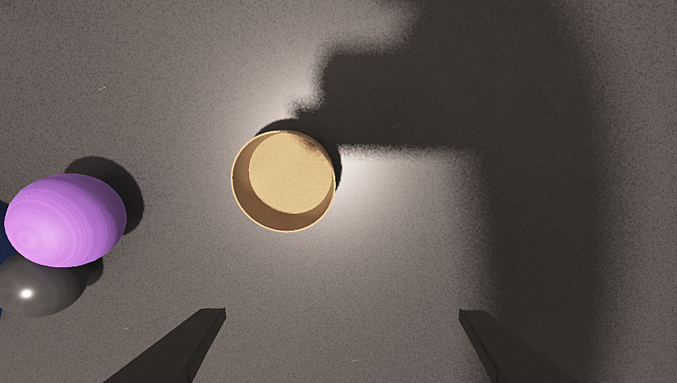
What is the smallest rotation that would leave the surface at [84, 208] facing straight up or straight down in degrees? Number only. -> 63
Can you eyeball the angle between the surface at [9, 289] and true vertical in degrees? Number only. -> 69
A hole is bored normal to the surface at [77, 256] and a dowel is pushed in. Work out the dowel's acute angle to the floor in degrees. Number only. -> 40
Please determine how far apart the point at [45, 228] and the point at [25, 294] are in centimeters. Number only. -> 7.1
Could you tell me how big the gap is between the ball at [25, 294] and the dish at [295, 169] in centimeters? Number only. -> 14.7
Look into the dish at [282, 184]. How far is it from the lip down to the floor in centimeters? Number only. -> 2.5
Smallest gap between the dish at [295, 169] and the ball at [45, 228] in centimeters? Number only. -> 8.7
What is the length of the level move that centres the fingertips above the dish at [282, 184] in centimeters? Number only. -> 4.7
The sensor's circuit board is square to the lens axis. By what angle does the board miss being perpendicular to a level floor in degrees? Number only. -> 72
